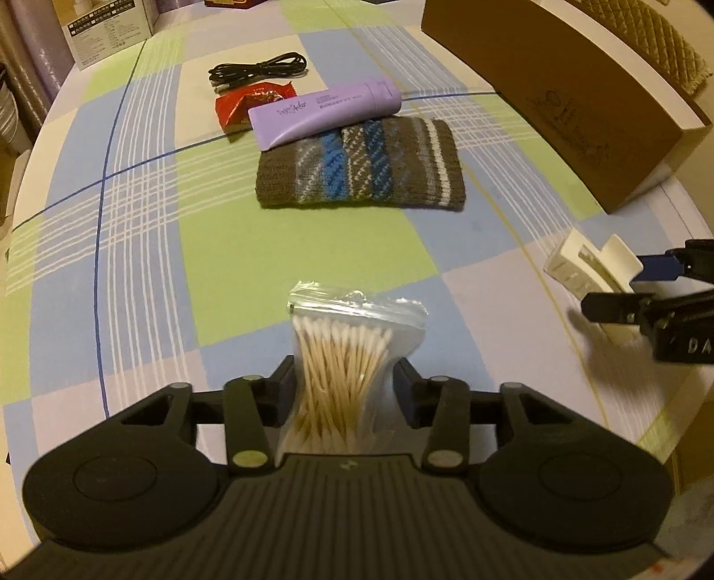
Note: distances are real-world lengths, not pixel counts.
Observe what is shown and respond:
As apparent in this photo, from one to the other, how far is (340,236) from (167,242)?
4.55 inches

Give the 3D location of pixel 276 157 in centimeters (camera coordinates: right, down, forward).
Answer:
(-4.7, -8.2, 20.2)

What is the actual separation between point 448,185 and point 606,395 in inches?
7.13

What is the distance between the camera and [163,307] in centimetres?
17.7

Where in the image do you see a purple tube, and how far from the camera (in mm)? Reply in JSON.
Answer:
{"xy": [325, 112], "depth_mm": 208}

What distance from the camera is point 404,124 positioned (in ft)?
0.742

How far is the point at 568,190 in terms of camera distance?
23.8 cm

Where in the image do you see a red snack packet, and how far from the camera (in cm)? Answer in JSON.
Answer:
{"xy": [237, 106], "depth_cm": 22.2}

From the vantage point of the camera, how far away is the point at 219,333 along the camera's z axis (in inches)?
6.82

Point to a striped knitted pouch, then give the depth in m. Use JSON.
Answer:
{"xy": [361, 167], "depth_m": 0.204}

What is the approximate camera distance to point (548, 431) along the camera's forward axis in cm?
6.3

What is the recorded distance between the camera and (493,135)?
0.850 ft

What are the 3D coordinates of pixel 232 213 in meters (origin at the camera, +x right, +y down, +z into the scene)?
(-0.077, -0.046, 0.208)

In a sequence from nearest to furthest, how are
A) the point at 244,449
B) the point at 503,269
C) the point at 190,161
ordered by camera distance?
the point at 244,449 → the point at 503,269 → the point at 190,161

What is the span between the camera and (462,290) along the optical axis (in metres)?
0.191

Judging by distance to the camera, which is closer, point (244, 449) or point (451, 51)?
point (244, 449)

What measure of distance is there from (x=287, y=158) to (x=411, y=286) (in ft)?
0.371

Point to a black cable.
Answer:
(258, 70)

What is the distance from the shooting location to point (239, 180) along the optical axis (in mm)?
221

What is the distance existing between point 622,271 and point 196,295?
27.6cm
